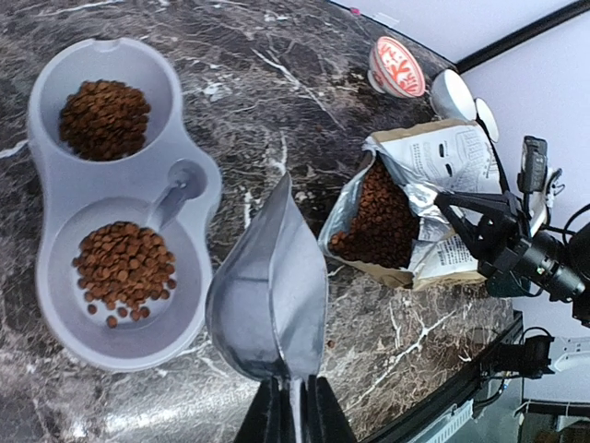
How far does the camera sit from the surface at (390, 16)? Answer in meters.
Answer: About 0.572 meters
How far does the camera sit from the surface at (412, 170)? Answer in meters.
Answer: About 0.336 meters
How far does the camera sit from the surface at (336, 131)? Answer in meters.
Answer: About 0.416 meters
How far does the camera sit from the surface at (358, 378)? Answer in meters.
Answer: About 0.361 meters
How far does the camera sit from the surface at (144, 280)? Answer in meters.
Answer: About 0.244 meters
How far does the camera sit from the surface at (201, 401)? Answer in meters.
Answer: About 0.263 meters
